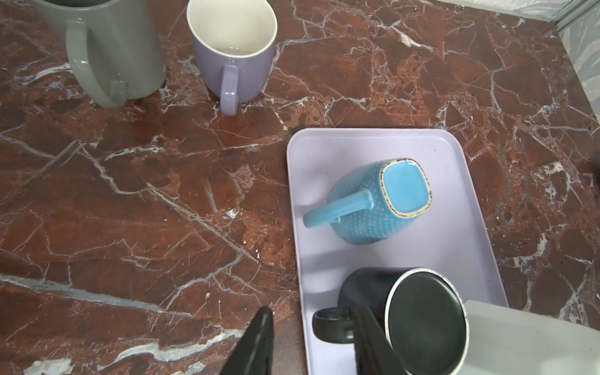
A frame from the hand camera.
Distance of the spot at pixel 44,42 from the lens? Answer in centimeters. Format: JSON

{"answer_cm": 29.4}

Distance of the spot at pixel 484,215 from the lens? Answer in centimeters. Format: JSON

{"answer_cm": 36.7}

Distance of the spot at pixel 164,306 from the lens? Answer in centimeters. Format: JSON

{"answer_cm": 25.7}

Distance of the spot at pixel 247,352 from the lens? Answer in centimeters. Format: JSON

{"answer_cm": 7.3}

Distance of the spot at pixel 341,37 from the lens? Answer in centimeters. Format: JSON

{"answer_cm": 39.2}

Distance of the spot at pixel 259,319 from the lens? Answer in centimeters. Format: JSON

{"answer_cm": 8.8}

